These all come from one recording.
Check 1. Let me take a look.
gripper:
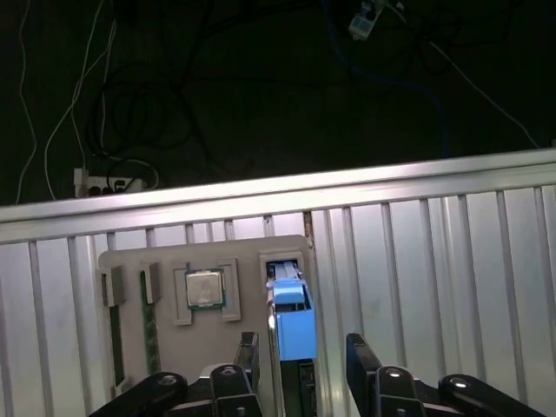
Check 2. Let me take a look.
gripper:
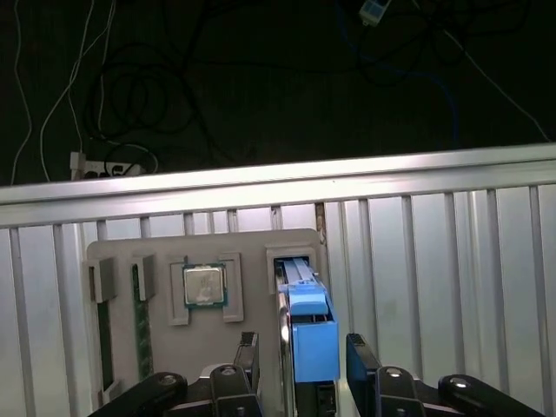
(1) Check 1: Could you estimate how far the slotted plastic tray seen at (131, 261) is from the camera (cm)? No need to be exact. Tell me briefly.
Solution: Looks like 33 cm.
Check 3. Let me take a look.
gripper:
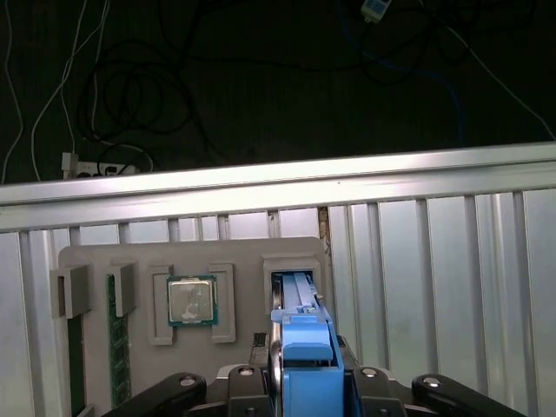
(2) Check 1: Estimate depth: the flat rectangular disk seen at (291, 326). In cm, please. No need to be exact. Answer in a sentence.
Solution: I'd estimate 19 cm.
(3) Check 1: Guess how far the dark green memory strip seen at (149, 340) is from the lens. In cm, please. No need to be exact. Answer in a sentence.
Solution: The dark green memory strip seen at (149, 340) sits about 32 cm away.
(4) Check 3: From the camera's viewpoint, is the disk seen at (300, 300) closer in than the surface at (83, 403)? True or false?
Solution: true
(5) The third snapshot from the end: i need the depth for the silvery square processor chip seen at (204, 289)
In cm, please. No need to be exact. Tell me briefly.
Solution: 33 cm.
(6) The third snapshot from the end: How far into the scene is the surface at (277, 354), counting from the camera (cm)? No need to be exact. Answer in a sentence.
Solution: The surface at (277, 354) sits about 19 cm away.
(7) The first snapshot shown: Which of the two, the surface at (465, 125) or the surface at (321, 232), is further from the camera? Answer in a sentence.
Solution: The surface at (465, 125) is further.
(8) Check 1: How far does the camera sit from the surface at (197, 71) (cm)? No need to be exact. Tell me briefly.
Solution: 118 cm or so.
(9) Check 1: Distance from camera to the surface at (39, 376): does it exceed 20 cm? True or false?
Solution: true
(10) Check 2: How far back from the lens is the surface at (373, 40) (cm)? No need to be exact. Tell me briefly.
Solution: 114 cm.
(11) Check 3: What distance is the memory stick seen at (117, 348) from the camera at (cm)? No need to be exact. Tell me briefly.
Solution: Estimated at 25 cm.
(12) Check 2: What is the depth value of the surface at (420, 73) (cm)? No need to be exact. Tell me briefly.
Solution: Estimated at 115 cm.
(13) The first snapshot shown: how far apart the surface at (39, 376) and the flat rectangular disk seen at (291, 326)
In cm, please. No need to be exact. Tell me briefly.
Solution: roughly 31 cm
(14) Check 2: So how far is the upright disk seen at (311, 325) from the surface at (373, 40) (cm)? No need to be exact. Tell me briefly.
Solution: approx 121 cm
